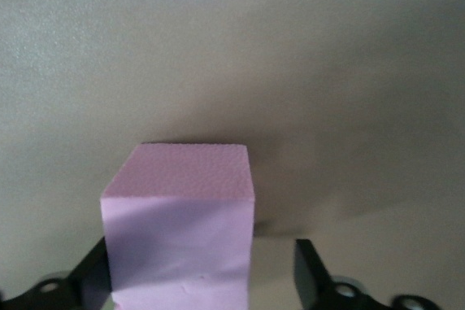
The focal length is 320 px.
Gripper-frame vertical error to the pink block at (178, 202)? Move 0.041 metres up.
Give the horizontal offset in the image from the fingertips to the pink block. 0.008 metres left.
